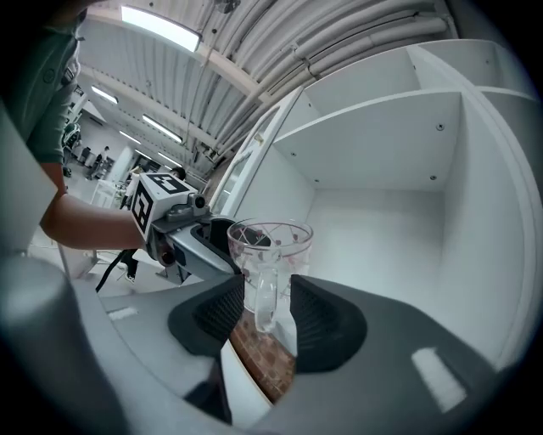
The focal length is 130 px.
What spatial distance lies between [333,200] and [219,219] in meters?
0.380

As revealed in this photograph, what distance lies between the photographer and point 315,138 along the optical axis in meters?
0.279

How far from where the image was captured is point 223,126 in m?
2.430

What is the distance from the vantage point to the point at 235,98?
5.427 feet

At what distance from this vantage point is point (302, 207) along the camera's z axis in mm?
450

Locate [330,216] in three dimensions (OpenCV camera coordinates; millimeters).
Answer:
(202, 4, 404)

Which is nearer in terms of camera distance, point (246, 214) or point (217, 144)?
point (246, 214)

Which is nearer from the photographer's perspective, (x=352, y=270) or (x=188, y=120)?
(x=352, y=270)

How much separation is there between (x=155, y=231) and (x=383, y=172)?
467mm

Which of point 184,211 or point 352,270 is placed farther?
point 352,270

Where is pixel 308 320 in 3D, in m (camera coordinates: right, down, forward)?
(0.028, 0.075, 0.074)

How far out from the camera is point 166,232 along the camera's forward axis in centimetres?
11.9

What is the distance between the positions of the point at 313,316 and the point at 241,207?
11.40 inches

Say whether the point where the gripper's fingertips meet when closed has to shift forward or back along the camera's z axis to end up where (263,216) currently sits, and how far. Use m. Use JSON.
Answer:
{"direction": "forward", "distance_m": 0.257}

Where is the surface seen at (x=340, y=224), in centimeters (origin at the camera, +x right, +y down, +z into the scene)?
(22.0, 3.0, 36.8)

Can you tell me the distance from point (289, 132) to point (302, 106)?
0.829 feet

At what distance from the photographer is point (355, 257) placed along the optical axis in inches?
11.76

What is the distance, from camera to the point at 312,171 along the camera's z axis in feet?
1.309

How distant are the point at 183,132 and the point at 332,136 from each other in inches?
163.17

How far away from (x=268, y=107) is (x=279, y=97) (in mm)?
225

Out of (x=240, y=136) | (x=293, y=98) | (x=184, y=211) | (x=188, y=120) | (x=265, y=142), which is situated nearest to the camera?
(x=184, y=211)

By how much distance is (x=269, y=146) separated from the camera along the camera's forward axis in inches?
14.14

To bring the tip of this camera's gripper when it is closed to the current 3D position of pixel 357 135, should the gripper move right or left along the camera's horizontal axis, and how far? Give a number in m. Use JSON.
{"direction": "right", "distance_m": 0.195}

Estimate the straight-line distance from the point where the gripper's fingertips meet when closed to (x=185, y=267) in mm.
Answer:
85

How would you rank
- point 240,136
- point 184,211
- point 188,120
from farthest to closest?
point 188,120 → point 240,136 → point 184,211

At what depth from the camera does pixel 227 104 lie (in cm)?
182.7

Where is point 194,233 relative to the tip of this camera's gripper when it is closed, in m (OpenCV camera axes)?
(-0.079, -0.032, 0.028)
